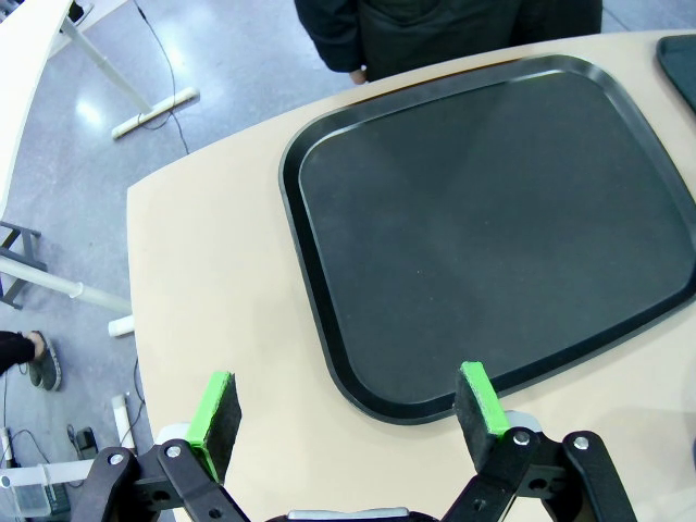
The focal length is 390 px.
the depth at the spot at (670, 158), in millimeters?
~261 mm
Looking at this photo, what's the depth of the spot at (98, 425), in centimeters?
~126.0 cm
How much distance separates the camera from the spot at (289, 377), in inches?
~11.3 in
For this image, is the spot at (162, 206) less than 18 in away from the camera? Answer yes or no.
yes
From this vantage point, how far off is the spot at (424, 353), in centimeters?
~27.1 cm
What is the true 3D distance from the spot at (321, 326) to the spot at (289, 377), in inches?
~1.9 in
